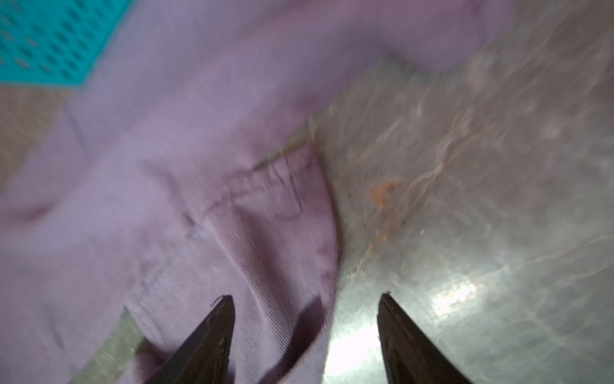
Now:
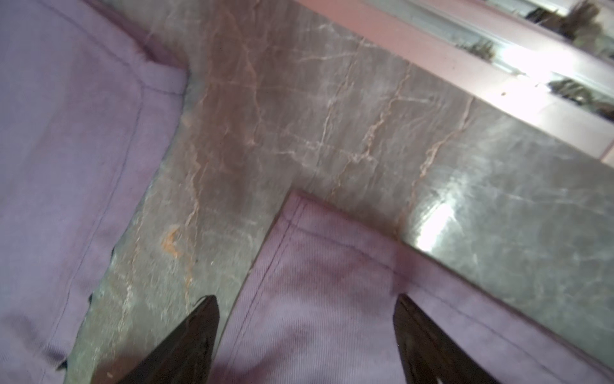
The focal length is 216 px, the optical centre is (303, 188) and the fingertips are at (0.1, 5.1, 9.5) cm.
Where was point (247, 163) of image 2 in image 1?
[534, 152]
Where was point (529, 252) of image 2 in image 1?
out of view
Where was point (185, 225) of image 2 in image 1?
[412, 183]
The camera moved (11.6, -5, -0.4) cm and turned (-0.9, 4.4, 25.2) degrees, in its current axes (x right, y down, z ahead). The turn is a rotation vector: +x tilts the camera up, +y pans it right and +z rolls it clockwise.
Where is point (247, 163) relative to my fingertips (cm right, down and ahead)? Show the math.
In image 1: (534, 152)
Lens distortion: small
Corrected for the turn = (534, 152) rotated by (0.9, -4.4, -25.2) degrees = (468, 66)
Disparity in x = 468 - 247 = 221 px
Pixels from centre = 468 - 303 = 165 px
Depth = (focal length * move right - pixels from centre * move ahead) / disparity = (216 * 11.6 - 165 * (-0.4)) / 221 = (2505.6 - (-66)) / 221 = 2571.6 / 221 = 11.6 cm
Right of the camera = (x - centre x) * depth / focal length = (247 - 303) * 11.6 / 216 = -3.0 cm
Down from the camera = (y - centre y) * depth / focal length = (163 - 188) * 11.6 / 216 = -1.3 cm
Offset = (right, down, depth) - fingertips = (-3.0, -1.3, 11.6) - (0.1, 5.1, 9.5) = (-3.1, -6.4, 2.1) cm
Between the fingers? no
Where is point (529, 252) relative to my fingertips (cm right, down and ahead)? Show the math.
In image 1: out of view, so can't triangulate
Depth by eye ≈ 9.4 cm
Right of the camera = (x - centre x) * depth / focal length = (529 - 303) * 9.4 / 216 = 9.8 cm
Down from the camera = (y - centre y) * depth / focal length = (252 - 188) * 9.4 / 216 = 2.8 cm
Offset = (right, down, depth) - fingertips = (9.8, 2.8, 9.4) - (0.1, 5.1, 9.5) = (9.7, -2.3, -0.1) cm
Between the fingers? no
